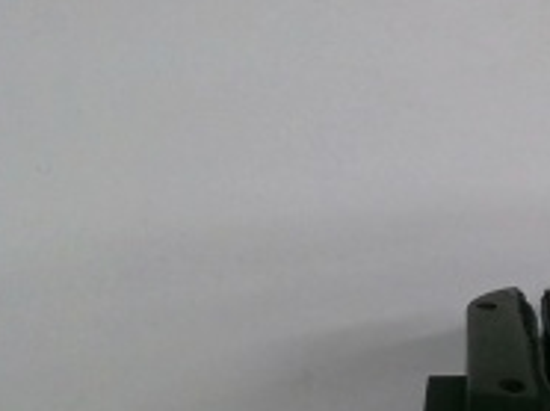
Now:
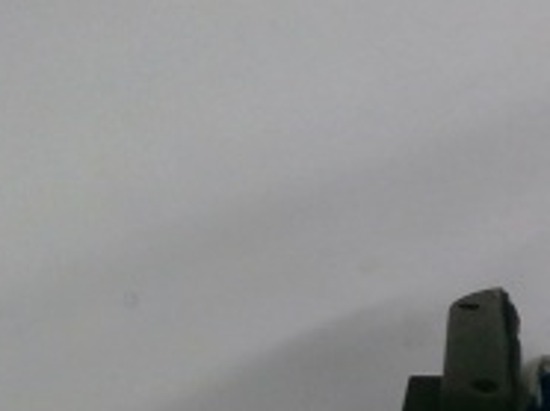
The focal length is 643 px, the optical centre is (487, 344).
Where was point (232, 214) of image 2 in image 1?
out of view
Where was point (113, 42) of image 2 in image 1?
out of view
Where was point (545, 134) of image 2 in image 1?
out of view
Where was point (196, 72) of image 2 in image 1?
out of view
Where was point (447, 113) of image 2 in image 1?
out of view
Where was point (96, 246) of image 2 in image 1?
out of view
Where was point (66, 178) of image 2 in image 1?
out of view
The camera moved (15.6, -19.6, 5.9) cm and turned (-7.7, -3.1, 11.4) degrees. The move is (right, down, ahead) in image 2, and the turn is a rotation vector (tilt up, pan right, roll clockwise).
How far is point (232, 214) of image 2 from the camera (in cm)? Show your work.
Same point in image 1: out of view, so can't triangulate
Depth by eye ≈ 15.3 cm
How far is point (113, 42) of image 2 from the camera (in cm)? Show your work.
Same point in image 1: out of view, so can't triangulate
Depth by eye ≈ 16.3 cm
